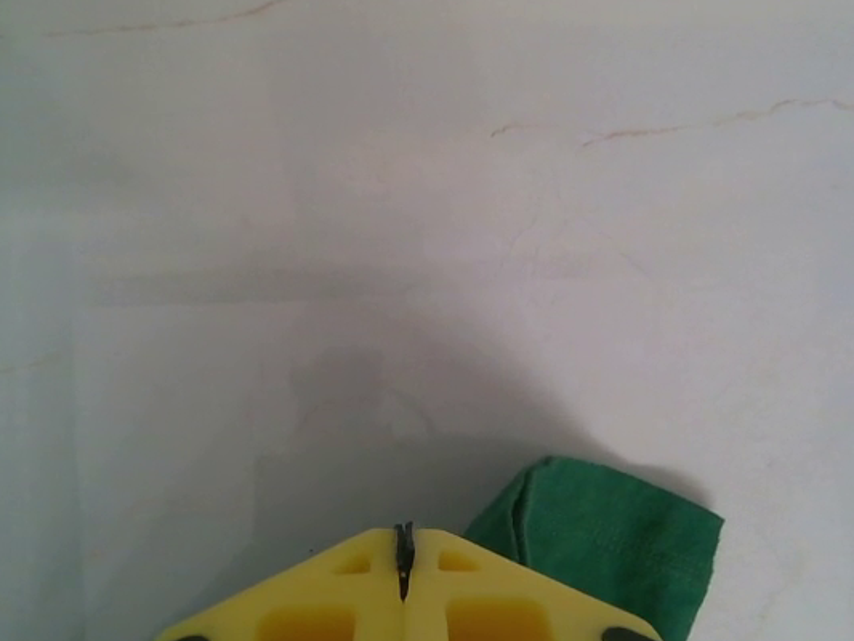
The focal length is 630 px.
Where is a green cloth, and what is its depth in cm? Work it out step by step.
Pixel: (593, 528)
Opposite edges: (513, 483), (706, 590)
Span in the image = √((706 - 513)² + (590 - 483)²) = 221 px
Physical span ≈ 7.2 cm
Depth = focal length · physical span / span in the image = 630 · 7.2 / 221 = 20.5 cm
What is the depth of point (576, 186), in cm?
21.3
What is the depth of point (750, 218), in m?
0.22
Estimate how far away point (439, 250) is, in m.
0.21
